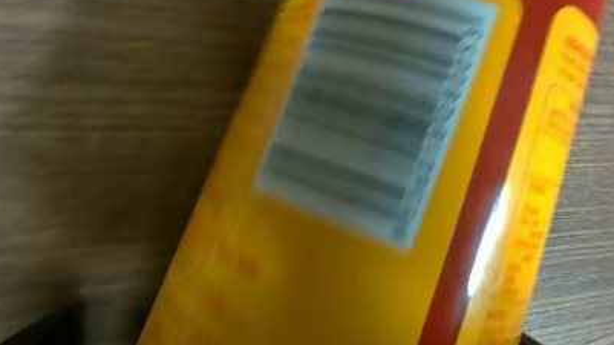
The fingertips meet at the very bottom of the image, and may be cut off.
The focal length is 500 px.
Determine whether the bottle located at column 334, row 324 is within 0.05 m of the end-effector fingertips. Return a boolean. true
